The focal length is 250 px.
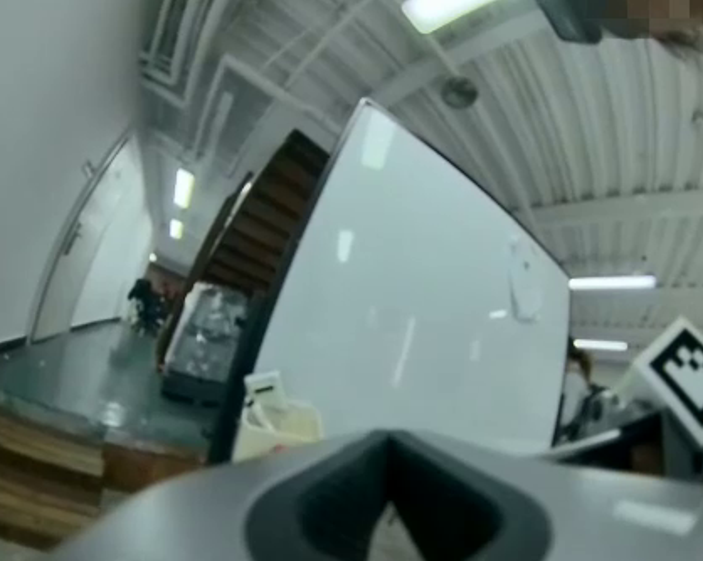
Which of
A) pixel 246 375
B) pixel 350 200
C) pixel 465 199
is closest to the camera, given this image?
pixel 246 375

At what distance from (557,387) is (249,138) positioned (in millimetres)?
3106

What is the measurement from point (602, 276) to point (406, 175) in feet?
11.47

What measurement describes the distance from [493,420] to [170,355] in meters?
2.46

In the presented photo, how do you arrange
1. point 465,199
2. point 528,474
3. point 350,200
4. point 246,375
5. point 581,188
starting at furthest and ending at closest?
point 581,188 → point 465,199 → point 350,200 → point 246,375 → point 528,474

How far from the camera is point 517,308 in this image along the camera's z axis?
0.78m

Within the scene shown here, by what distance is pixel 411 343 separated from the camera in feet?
1.91

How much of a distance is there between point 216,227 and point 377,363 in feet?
10.51

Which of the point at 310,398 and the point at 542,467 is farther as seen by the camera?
the point at 310,398

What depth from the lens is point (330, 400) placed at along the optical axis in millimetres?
480

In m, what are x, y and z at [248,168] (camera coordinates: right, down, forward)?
(-1.226, -1.316, 2.841)

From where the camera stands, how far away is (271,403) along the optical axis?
39.1 cm

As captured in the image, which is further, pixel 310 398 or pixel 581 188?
pixel 581 188

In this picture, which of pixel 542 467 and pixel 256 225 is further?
pixel 256 225

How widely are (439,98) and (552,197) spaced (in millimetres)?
1446

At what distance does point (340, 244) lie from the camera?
55.0 centimetres

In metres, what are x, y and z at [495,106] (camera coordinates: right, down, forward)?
(1.003, -1.312, 1.502)

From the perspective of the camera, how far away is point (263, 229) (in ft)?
9.55

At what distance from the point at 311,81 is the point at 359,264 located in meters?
2.06

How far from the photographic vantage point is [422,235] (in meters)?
0.65

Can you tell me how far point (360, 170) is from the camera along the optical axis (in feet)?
2.00

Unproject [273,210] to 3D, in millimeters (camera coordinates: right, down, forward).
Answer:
(-901, -803, 2877)

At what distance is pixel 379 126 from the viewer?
0.66 meters
